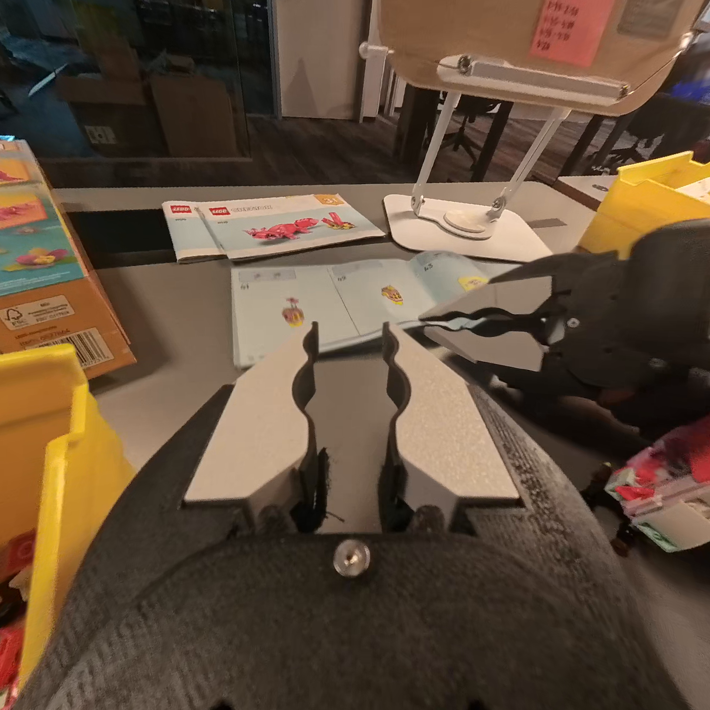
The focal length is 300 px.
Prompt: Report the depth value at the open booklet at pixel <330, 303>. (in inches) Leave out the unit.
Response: 11.0

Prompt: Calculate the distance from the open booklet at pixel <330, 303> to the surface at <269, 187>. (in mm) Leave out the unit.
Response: 268

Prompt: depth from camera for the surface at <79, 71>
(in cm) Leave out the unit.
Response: 200.0

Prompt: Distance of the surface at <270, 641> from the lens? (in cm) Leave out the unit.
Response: 4.1

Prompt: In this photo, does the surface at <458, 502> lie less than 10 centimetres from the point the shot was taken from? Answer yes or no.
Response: Yes.

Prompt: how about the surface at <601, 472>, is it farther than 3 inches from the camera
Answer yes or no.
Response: Yes.

